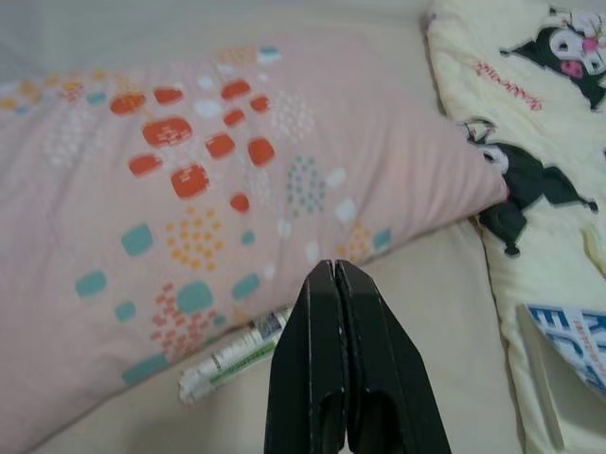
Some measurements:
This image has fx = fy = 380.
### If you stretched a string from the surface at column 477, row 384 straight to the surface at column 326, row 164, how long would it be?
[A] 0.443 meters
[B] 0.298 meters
[B] 0.298 meters

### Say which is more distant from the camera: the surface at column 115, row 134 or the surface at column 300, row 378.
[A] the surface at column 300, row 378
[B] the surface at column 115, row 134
[B] the surface at column 115, row 134

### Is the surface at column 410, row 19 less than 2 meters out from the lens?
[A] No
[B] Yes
[B] Yes

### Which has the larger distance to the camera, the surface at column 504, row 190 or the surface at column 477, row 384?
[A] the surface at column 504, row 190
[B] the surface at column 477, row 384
[A] the surface at column 504, row 190

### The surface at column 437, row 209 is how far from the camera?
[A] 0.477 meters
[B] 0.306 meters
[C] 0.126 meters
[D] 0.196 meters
[A] 0.477 meters

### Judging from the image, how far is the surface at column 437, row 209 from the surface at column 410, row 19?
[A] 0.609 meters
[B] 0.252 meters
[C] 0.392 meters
[A] 0.609 meters

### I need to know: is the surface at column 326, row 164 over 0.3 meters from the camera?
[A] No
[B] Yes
[B] Yes

